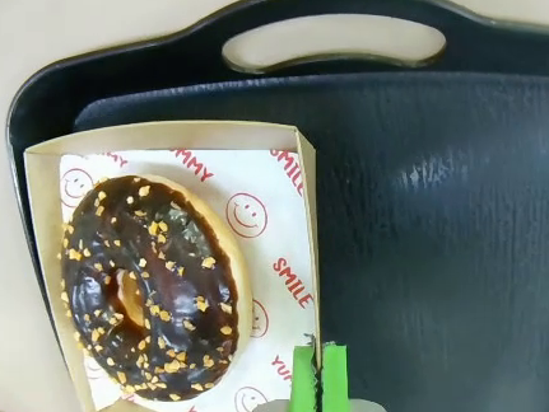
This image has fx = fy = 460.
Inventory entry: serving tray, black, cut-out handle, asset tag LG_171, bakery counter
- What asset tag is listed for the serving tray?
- LG_171
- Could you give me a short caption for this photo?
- A glazed donut with crunchy bits sits in a paper box on a black tray.
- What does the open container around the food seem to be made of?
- Thin brown cardboard
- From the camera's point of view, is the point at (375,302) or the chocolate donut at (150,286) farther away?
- The point at (375,302)
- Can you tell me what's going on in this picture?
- Bright green gripper tips are at the edge of an open box holding a dark-glazed ring donut on smiley-face paper, all on a black tray.
